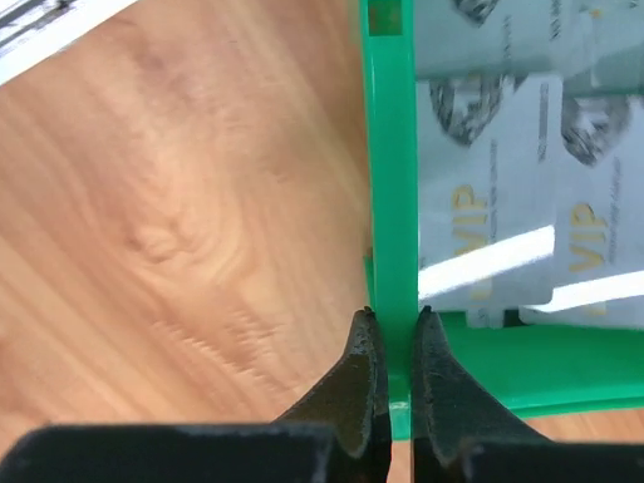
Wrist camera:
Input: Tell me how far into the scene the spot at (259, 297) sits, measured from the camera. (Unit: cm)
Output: 21.6 centimetres
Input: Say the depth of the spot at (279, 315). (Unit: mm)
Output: 218 millimetres
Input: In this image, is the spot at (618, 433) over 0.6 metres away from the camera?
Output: nope
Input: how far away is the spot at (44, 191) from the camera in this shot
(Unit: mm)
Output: 203 millimetres
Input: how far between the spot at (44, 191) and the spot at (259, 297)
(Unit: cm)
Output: 8.2 centimetres
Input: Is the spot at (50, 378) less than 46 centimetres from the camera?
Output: yep
